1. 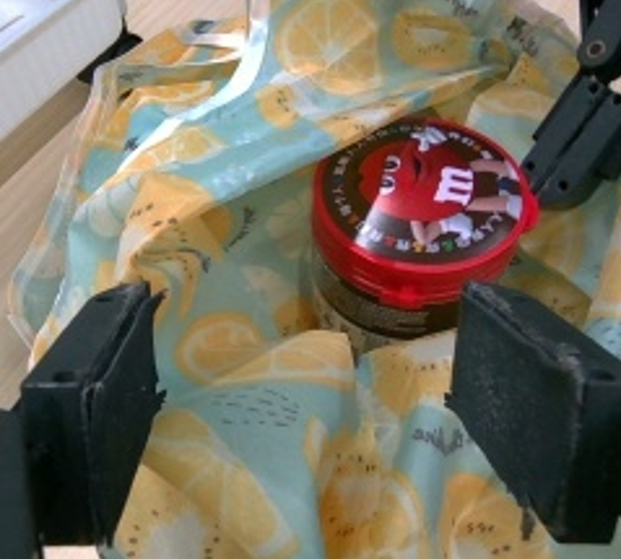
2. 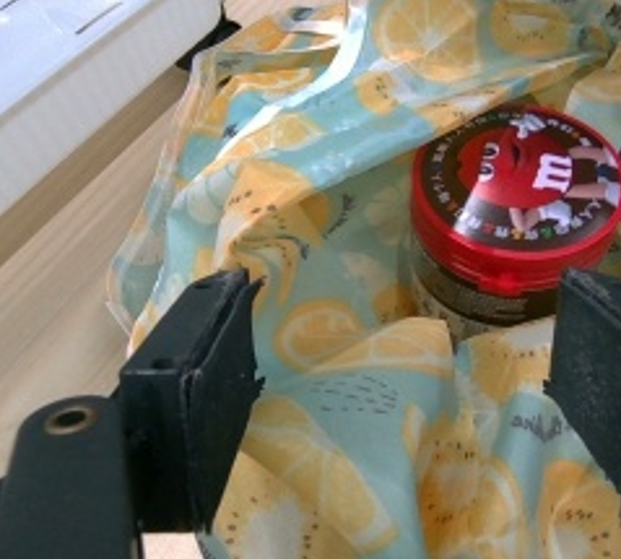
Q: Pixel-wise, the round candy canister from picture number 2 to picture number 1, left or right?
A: left
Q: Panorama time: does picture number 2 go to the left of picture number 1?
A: yes
